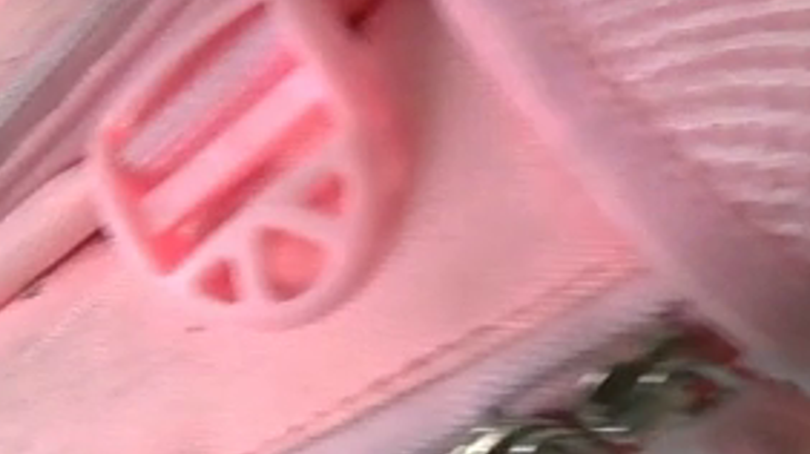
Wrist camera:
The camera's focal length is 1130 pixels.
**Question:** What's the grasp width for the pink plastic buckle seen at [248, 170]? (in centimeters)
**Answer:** Best guess: 3.5 centimeters.

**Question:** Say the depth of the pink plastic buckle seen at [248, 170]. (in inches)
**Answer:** The pink plastic buckle seen at [248, 170] sits about 4.8 inches away.

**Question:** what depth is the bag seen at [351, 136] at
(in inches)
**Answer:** The depth is 4.5 inches.

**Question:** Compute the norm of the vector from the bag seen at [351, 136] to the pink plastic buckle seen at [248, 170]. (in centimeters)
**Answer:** Around 1.4 centimeters, point to point.

